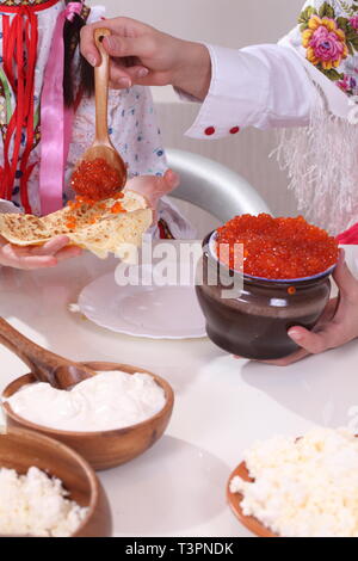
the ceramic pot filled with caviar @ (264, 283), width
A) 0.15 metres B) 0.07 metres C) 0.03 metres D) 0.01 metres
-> A) 0.15 metres
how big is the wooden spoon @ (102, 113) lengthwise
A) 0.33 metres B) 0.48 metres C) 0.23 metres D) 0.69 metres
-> C) 0.23 metres
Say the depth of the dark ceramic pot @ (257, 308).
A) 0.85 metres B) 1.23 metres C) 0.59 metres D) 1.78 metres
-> B) 1.23 metres
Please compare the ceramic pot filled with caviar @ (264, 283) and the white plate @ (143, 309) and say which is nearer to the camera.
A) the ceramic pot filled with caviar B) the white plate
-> A) the ceramic pot filled with caviar
